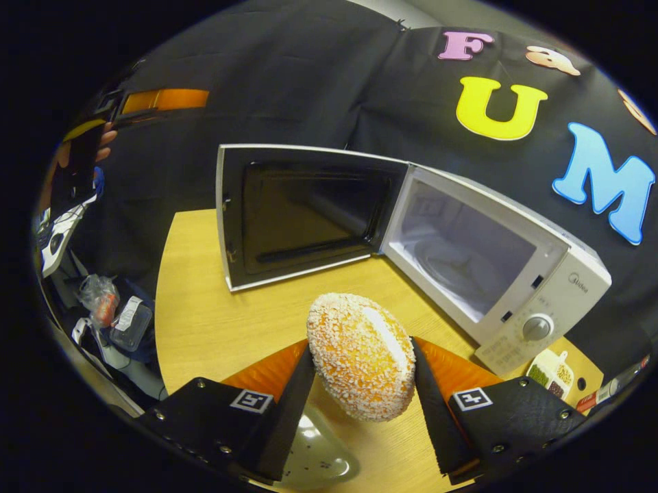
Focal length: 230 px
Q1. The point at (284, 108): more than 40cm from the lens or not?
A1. Yes.

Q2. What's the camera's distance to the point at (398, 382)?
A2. 9.1cm.

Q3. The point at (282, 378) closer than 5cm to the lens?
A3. No.

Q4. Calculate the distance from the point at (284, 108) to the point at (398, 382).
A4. 125.6cm.

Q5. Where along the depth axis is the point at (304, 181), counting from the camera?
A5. 29.9cm.

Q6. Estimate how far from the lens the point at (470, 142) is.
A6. 55.0cm.

